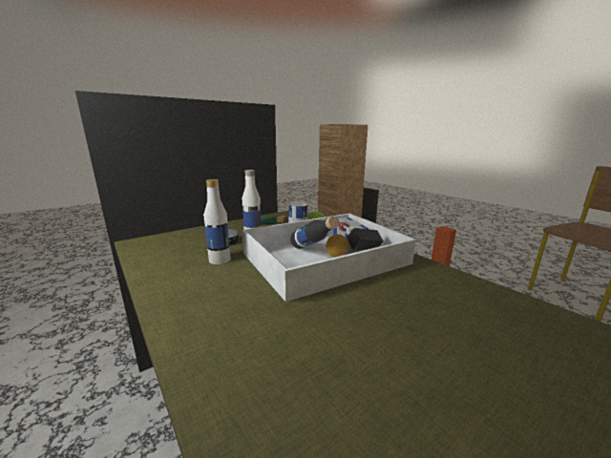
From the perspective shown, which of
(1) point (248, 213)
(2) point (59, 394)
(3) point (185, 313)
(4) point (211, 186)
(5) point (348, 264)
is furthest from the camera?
(2) point (59, 394)

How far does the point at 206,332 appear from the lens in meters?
0.531

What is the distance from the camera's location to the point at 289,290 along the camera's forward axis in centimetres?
62.6

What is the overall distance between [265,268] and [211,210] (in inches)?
8.51

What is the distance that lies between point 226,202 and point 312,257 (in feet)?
2.189

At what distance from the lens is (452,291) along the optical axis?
2.215 ft

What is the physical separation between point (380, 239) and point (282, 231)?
305 mm

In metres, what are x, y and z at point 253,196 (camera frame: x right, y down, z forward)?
(-0.174, -0.110, 0.954)

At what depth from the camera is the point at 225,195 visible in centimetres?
133.2

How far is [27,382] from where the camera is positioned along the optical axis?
1.254 meters

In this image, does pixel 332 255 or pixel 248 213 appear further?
pixel 248 213

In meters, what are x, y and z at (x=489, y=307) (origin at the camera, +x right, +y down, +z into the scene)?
(0.395, 0.169, 0.614)

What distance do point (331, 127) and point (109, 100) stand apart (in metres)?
2.005

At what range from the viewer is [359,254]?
0.699 metres

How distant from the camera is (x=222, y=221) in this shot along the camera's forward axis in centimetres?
77.5

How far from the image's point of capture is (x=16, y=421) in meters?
1.086

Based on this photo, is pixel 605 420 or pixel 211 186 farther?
pixel 211 186
